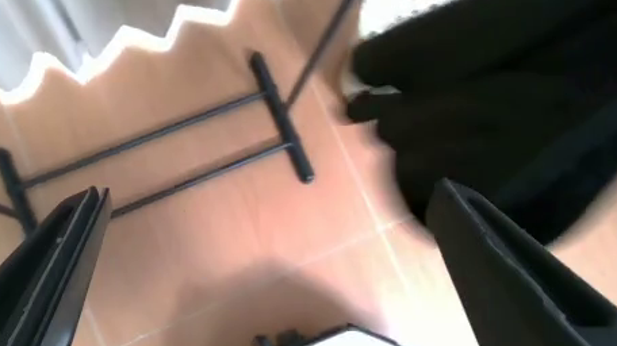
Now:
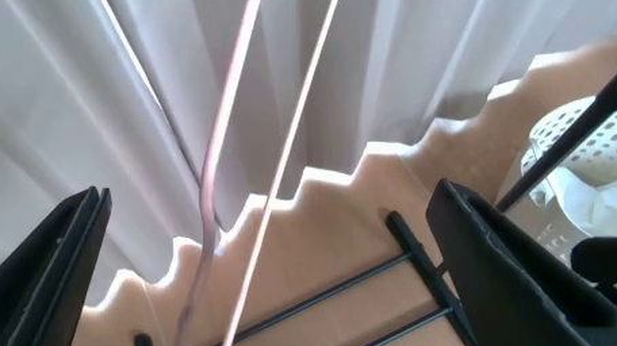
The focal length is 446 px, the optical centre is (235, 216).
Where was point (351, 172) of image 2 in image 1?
[223, 9]
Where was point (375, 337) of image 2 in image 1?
[224, 164]
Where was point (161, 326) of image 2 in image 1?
[22, 144]
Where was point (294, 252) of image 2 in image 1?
[159, 81]
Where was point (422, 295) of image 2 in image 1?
[270, 131]
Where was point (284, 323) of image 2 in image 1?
[144, 147]
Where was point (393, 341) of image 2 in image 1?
[239, 168]
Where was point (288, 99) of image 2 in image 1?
out of view
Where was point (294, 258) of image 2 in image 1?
[159, 87]
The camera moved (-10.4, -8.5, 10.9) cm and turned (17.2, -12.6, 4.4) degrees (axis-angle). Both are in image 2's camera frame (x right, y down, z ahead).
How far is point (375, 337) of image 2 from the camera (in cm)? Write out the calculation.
In image 1: (224, 164)
Lens distortion: small
Corrected for the turn = (224, 164) rotated by (-17.2, 12.6, -4.4) degrees = (325, 297)
Disparity in x = 325 - 375 = -50 px
Pixels from centre = 325 - 235 = 90 px
Depth = (focal length × move right - pixels from centre × move ahead) / disparity = (446 × (-10.4) - 90 × 10.9) / (-50) = (-4638.4 - 981) / (-50) = -5619.4 / (-50) = 112.4 cm
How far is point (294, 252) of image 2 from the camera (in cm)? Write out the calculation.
In image 1: (159, 81)
Lens distortion: small
Corrected for the turn = (159, 81) rotated by (-17.2, 12.6, -4.4) degrees = (255, 222)
Disparity in x = 255 - 294 = -39 px
Pixels from centre = 255 - 235 = 20 px
Depth = (focal length × move right - pixels from centre × move ahead) / disparity = (446 × (-10.4) - 20 × 10.9) / (-39) = (-4638.4 - 218) / (-39) = -4856.4 / (-39) = 124.5 cm
